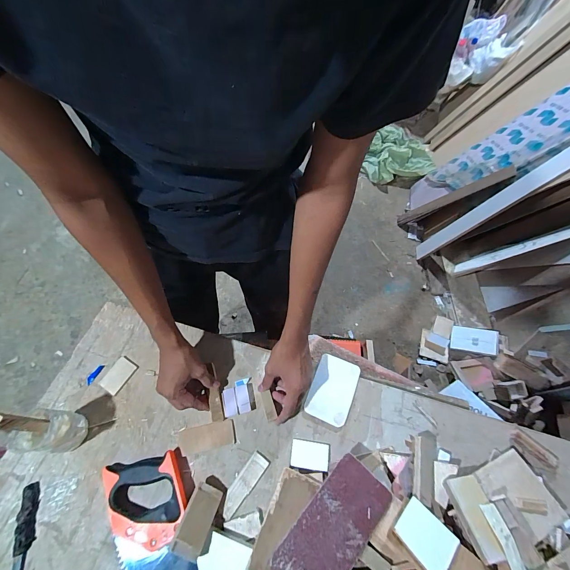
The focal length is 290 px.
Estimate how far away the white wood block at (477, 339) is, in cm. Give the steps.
Edges: (450, 338), (499, 344)
Actual span ≈ 22.0 cm
Apparent span = √((499 − 450)² + (344 − 338)²) = 49 px
Distance from the camera = focal length × actual span ÷ apparent span = 290 × 22.0 ÷ 49 = 130.2 cm
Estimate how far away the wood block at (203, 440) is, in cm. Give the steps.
Edges: (177, 444), (235, 431)
Actual span ≈ 10.8 cm
Apparent span = √((235 − 177)² + (444 − 431)²) = 59 px
Distance from the camera = focal length × actual span ÷ apparent span = 290 × 10.8 ÷ 59 = 53.1 cm
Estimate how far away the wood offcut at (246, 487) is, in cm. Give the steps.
Edges: (265, 456), (223, 515)
Actual span ≈ 12.3 cm
Apparent span = √((265 − 223)² + (515 − 456)²) = 72 px
Distance from the camera = focal length × actual span ÷ apparent span = 290 × 12.3 ÷ 72 = 49.5 cm
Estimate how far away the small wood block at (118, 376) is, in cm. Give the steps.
Edges: (131, 360), (105, 391)
Actual span ≈ 8.1 cm
Apparent span = √((131 − 105)² + (391 − 360)²) = 40 px
Distance from the camera = focal length × actual span ÷ apparent span = 290 × 8.1 ÷ 40 = 58.7 cm
